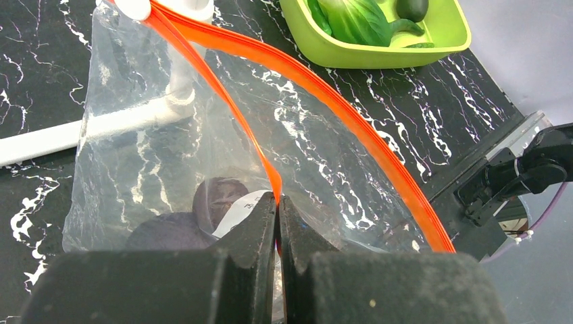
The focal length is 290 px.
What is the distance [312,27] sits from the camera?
1.320 ft

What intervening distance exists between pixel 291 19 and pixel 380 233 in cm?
35.0

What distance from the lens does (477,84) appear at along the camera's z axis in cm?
63.0

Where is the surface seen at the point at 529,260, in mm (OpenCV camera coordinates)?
(434, 166, 503)

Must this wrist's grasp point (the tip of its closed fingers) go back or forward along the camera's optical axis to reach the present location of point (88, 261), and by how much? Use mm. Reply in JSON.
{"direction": "back", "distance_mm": 116}

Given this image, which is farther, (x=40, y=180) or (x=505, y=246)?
(x=505, y=246)

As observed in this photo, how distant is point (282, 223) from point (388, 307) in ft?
0.245

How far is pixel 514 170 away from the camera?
46.1cm

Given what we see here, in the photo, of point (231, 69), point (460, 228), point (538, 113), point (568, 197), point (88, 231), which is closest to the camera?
point (88, 231)

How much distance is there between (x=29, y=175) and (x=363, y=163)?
0.414 metres

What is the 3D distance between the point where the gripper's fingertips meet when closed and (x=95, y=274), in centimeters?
11.9

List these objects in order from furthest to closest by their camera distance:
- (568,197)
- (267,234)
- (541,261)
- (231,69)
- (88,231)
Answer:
(568,197) → (541,261) → (231,69) → (88,231) → (267,234)

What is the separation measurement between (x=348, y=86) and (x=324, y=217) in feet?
0.769

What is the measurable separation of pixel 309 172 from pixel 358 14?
10.56 inches

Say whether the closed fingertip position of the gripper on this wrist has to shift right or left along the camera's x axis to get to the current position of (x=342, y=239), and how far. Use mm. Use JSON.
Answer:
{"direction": "right", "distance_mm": 84}

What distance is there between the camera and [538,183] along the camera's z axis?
1.424 ft

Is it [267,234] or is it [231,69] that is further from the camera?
[231,69]

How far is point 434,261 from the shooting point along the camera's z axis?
3.3cm

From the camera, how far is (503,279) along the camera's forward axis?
0.469m

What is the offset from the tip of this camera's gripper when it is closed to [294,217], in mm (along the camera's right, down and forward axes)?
(7, 2, -41)

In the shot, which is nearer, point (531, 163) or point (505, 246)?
point (531, 163)

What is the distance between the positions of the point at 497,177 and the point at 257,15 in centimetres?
49.0

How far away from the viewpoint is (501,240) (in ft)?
1.619

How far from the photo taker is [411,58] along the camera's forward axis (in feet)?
1.620

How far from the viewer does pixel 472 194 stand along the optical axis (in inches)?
19.67

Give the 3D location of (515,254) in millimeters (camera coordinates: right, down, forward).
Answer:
(403, 155, 496)

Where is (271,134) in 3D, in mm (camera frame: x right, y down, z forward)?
(-14, -43, 412)
